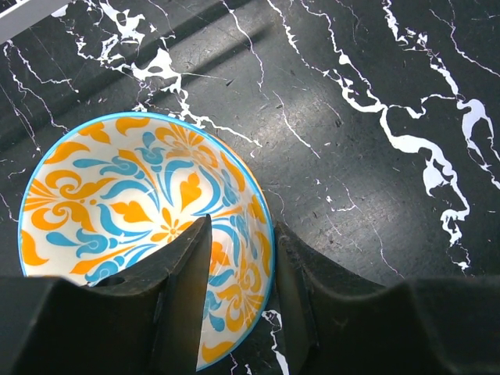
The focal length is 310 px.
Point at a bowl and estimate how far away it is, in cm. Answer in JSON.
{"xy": [127, 180], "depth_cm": 17.8}
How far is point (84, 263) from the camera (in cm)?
16.9
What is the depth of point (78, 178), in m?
0.16
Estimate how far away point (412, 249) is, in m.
0.20
